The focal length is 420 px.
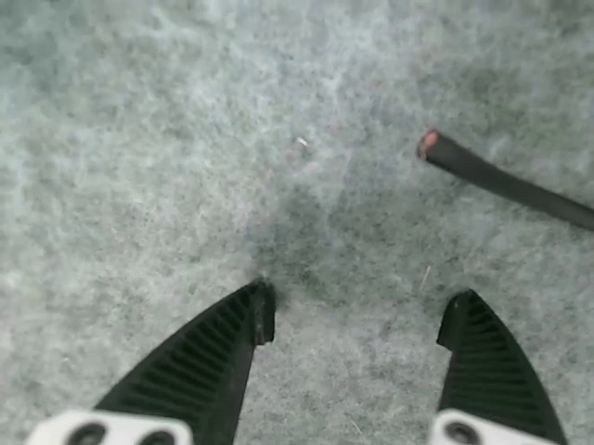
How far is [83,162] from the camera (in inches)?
4.13

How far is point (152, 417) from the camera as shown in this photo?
76 millimetres

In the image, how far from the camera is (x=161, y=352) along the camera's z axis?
90 mm

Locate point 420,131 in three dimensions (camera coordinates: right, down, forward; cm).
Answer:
(2.9, -2.3, 10.4)

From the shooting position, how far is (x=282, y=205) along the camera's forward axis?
0.110 meters

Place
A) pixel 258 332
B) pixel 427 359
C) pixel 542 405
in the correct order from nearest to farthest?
pixel 542 405
pixel 258 332
pixel 427 359

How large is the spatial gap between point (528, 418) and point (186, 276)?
3.41 inches

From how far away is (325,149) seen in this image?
105mm

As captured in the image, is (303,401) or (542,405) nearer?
(542,405)

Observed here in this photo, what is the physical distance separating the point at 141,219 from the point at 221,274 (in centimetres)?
2.6

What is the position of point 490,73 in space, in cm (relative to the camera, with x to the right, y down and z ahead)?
(4.4, -3.6, 10.0)

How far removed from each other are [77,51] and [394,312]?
106mm

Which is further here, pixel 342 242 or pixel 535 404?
pixel 342 242

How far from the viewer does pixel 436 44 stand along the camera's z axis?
3.86 inches

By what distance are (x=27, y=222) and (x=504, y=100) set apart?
125 millimetres

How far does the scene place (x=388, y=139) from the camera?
0.105 metres

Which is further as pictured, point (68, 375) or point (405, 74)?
point (68, 375)

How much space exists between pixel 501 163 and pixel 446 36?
3.5cm

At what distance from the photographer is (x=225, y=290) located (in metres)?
0.118

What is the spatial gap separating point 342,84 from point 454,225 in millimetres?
48

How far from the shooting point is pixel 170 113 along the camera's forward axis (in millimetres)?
102

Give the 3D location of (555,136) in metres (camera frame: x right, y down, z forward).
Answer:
(0.063, -0.022, 0.106)

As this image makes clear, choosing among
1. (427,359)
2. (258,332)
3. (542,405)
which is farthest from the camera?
(427,359)
